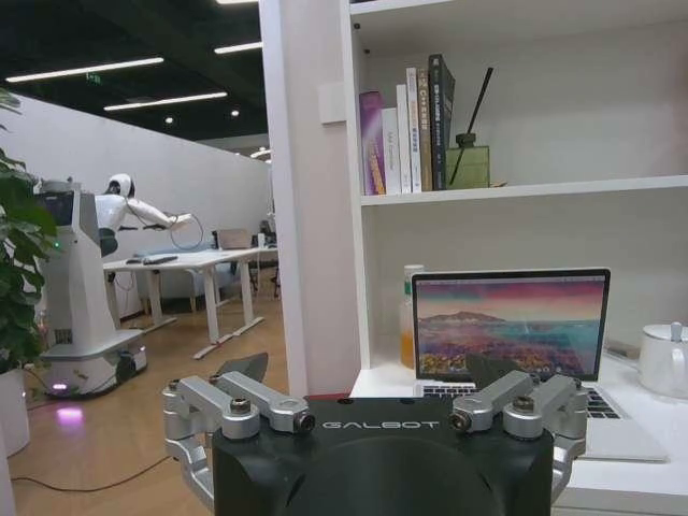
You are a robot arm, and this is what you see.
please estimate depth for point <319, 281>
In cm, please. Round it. Around 111 cm.
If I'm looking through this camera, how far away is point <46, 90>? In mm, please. About 6205 mm.
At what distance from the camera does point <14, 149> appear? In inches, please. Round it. Maybe 135 in.
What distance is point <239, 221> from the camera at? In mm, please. That's 6661 mm.
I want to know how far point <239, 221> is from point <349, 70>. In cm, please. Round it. I'd say 612 cm.
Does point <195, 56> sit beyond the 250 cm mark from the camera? Yes.
